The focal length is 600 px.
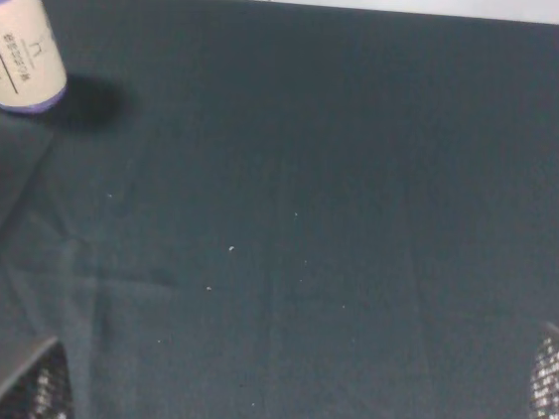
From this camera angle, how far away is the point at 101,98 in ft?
1.758

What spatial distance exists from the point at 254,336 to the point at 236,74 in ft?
0.898

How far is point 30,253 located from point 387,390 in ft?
0.857

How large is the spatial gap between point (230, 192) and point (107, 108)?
14.8cm

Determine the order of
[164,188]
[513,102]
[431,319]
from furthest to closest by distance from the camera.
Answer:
[513,102], [164,188], [431,319]

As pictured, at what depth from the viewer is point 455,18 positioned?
24.95 inches

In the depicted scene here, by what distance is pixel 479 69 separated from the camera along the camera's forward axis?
57.7 centimetres

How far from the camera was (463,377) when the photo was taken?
377 millimetres

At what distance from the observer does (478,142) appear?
51.2 centimetres

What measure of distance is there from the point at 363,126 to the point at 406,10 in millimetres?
193

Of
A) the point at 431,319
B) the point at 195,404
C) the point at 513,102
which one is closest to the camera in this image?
the point at 195,404

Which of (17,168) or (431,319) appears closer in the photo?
(431,319)

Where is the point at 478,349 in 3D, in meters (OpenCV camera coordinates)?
(0.128, 0.090, 0.389)

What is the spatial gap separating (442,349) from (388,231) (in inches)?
3.85

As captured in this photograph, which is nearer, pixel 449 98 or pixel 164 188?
pixel 164 188

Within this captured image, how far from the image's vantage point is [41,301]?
400mm

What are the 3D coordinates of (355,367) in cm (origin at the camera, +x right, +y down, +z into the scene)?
(4.8, 10.0, 37.8)

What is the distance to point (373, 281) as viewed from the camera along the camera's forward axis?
420 mm

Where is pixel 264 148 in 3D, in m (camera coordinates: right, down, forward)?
(-0.013, -0.051, 0.502)

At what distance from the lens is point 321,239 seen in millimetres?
441

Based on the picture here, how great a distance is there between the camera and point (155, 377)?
369 mm

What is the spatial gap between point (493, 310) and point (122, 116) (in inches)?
13.28

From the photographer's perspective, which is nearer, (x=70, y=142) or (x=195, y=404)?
(x=195, y=404)
